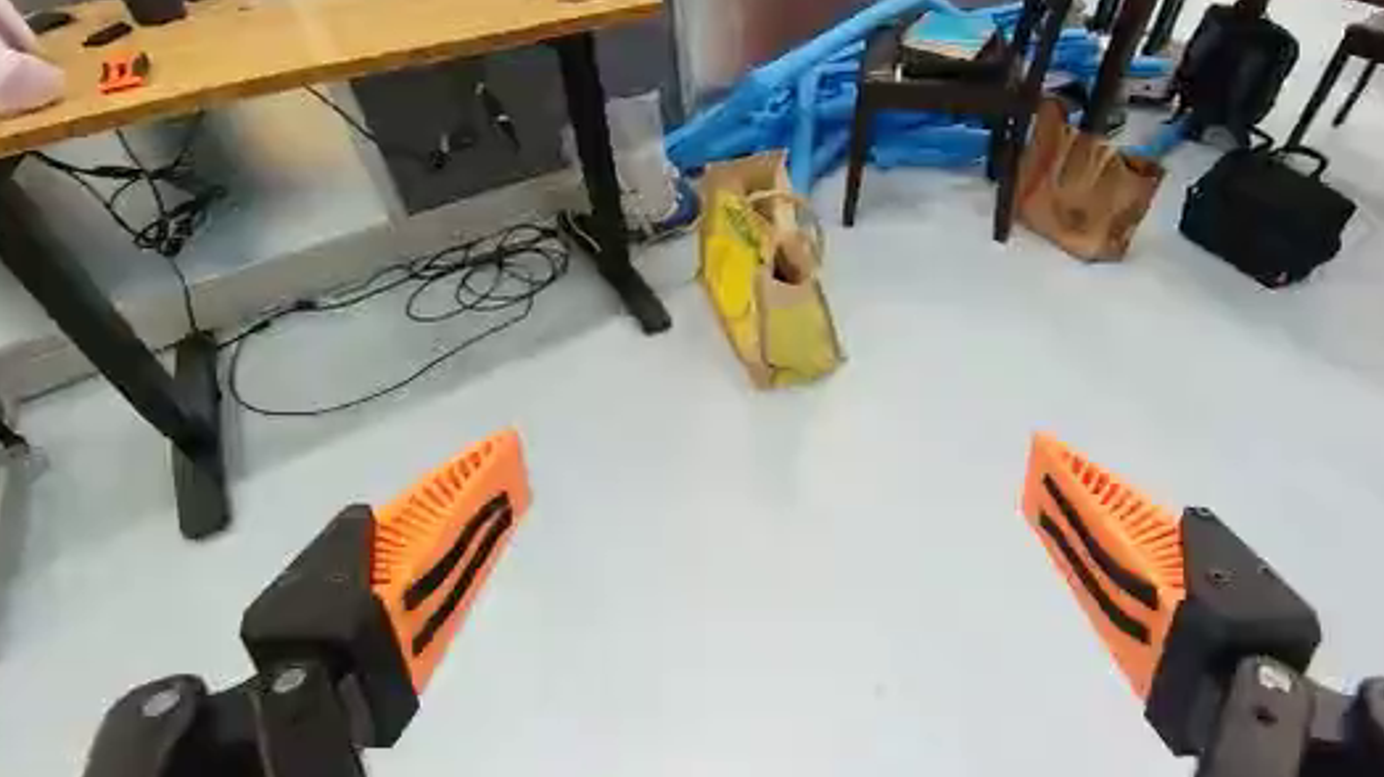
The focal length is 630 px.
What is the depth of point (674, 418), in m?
1.29
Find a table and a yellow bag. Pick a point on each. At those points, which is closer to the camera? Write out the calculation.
Table: pixel (434, 6), depth ≈ 101.3 cm
Yellow bag: pixel (764, 292), depth ≈ 120.8 cm
Depths: 101.3 < 120.8
Closer to the camera: table
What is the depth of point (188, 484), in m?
1.10
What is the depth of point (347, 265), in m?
1.59
